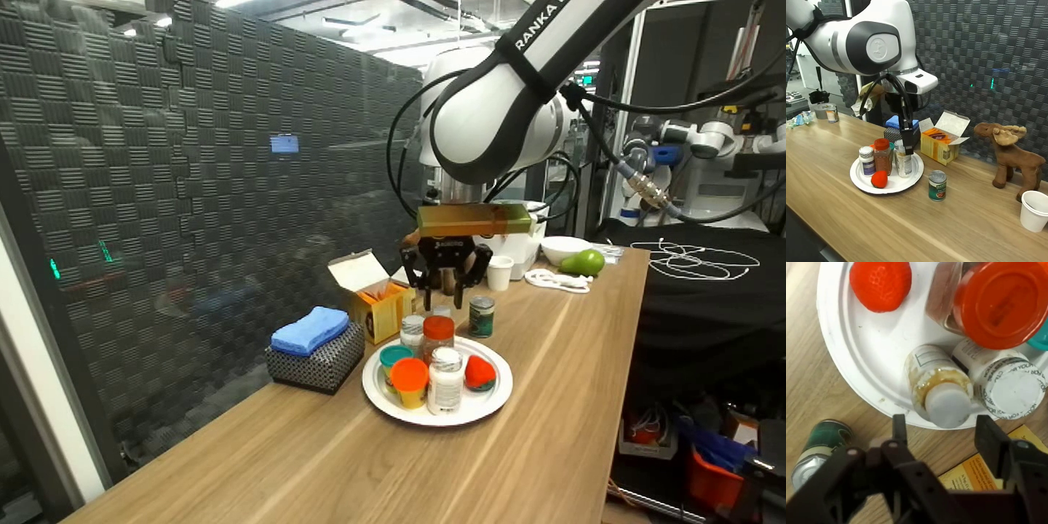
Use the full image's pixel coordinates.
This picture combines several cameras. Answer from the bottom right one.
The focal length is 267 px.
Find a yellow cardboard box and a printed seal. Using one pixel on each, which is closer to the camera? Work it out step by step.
Yellow cardboard box: pixel (972, 477), depth: about 26.6 cm
Printed seal: pixel (1000, 375), depth: about 16.5 cm
Depths: 16.5 < 26.6
Answer: printed seal
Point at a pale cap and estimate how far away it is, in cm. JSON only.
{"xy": [949, 406], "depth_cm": 15.8}
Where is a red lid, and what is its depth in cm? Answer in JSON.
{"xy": [1001, 304], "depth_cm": 12.4}
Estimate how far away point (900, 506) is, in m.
0.102
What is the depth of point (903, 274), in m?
0.181
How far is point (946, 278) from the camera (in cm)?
16.1
